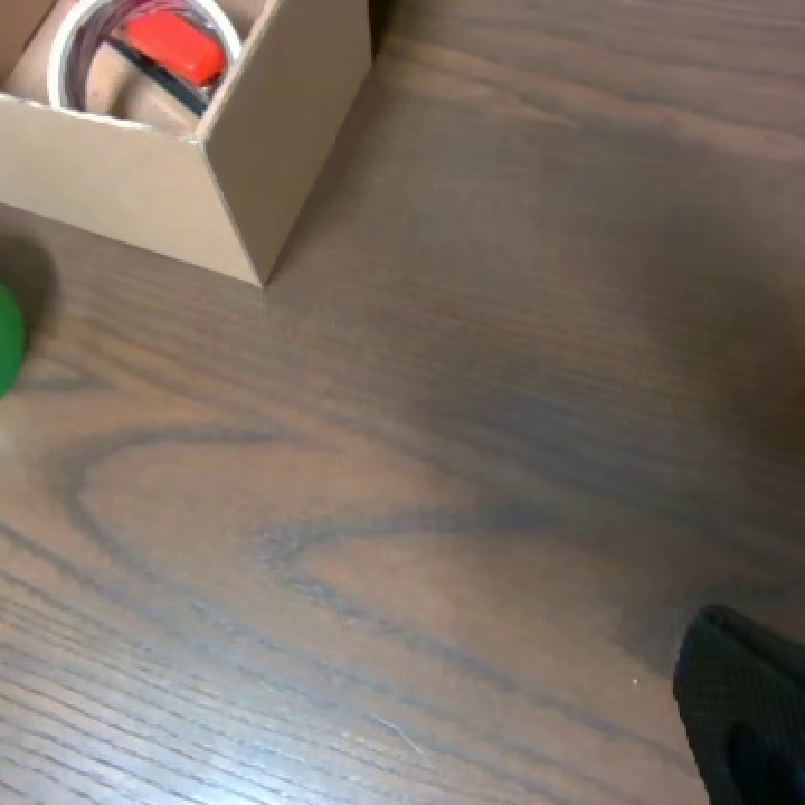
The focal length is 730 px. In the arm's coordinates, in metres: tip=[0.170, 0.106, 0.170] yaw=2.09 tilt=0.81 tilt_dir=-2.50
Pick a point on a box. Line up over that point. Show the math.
Box: at (193, 193)
Spot straight below the gripper: (393, 676)
Error right in the image ~ -0.065 m
Error up in the image ~ 0.160 m
Image right, in the arm's axes = (cos(yaw), sin(yaw)) = (cos(2.09), sin(2.09)) = (-0.496, 0.868)
Image up, in the arm's axes = (-sin(yaw), cos(yaw)) = (-0.868, -0.496)
Move = error right * image right + error up * image up = -0.065 * (-0.496, 0.868) + 0.160 * (-0.868, -0.496) = (-0.107, -0.136) m
New position = tip + move = (0.170, 0.106) + (-0.107, -0.136) = (0.063, -0.030) m
Distance to move = sqrt((-0.107)**2 + (-0.136)**2) = 0.173 m
Lined up already (within 0.02 m)? 0.173 >= 0.02, so no
